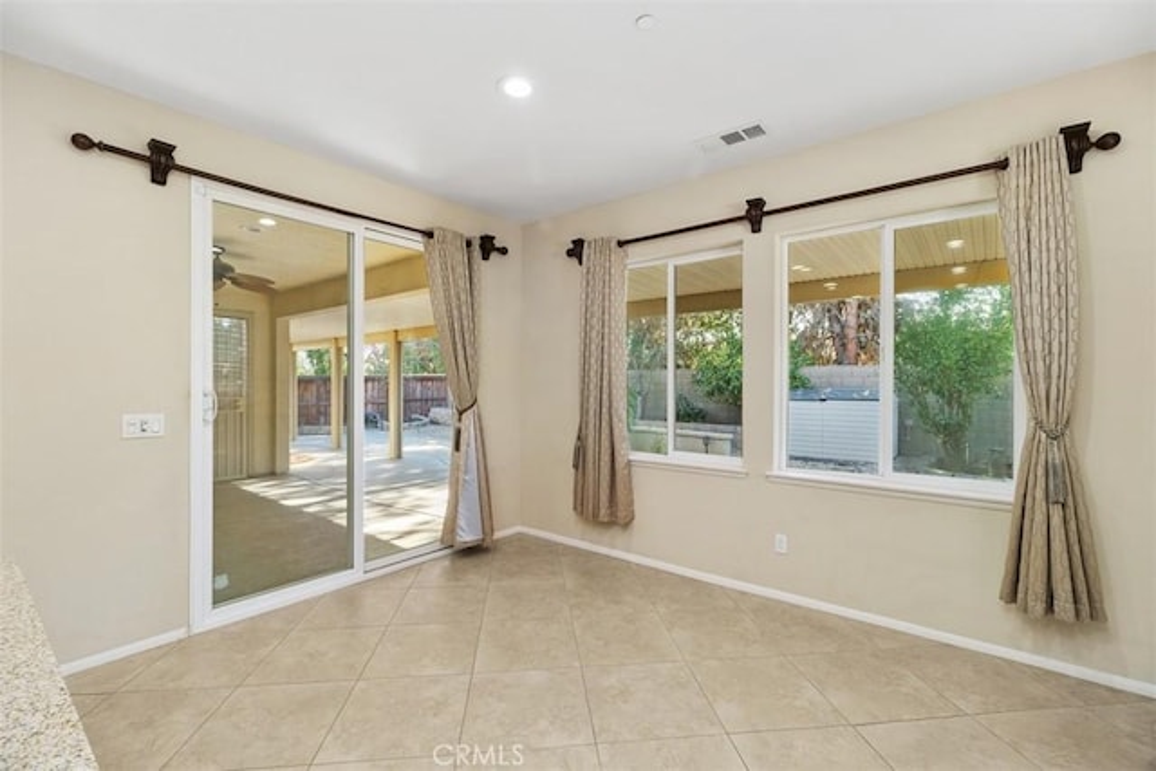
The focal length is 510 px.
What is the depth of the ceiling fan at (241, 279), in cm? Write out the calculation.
Edge pixels: (212, 281), (273, 281)
Physical size ≈ 34.2 cm
Size in pixels = 273 - 212 = 61 px
Distance from the camera = focal length × physical size / size in pixels = 510 × 34.2 / 61 = 285.9 cm
